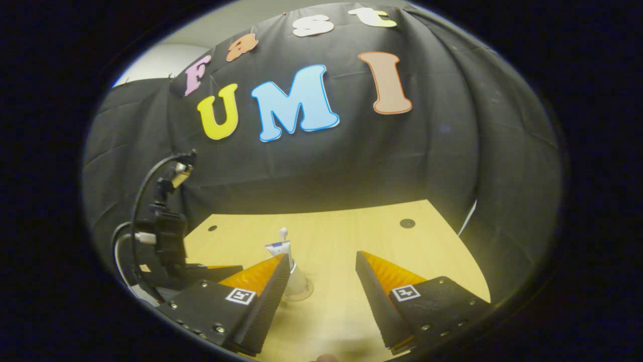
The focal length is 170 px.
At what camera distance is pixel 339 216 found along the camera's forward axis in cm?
64.6

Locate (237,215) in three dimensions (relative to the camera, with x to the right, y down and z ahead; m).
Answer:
(-0.466, 0.188, 0.793)

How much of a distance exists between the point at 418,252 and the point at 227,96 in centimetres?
110.2

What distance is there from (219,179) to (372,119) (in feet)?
2.78

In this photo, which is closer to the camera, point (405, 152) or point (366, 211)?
point (405, 152)

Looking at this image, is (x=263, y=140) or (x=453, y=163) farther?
(x=263, y=140)

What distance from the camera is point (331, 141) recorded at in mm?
587

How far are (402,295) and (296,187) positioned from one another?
0.67 m

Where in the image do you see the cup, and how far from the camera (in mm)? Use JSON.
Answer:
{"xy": [297, 284], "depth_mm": 309}

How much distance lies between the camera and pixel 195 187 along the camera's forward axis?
858 millimetres

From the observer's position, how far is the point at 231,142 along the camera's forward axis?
0.71 meters

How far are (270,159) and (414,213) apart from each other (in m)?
0.65

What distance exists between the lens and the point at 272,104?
593 mm

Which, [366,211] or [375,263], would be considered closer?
[375,263]

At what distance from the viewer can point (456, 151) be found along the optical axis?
0.47 metres

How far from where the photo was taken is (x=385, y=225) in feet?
1.71

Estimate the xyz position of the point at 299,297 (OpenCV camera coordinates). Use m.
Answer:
(-0.055, 0.310, 0.302)

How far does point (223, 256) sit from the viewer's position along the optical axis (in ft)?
1.53
